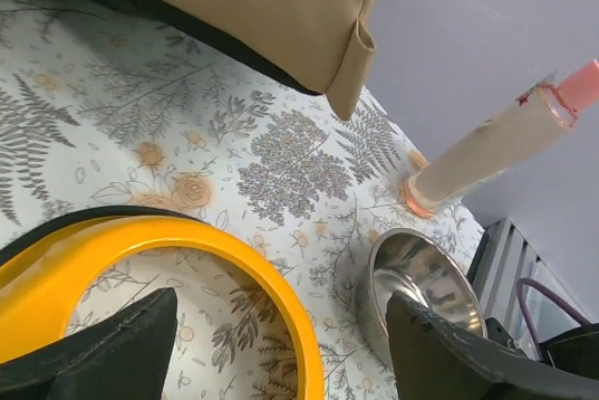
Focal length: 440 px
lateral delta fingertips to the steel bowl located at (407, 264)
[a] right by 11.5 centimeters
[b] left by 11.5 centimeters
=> a
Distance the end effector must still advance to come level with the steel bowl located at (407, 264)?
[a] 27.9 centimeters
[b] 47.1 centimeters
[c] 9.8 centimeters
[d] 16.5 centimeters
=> d
